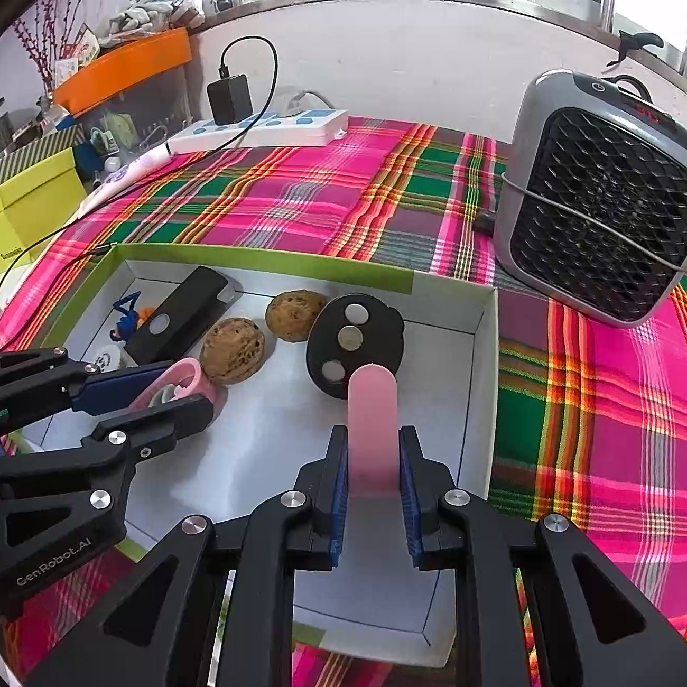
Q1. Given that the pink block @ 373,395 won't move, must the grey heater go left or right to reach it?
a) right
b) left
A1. b) left

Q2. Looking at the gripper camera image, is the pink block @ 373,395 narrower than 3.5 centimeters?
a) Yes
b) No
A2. a) Yes

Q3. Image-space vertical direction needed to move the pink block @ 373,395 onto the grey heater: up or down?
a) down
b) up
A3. b) up

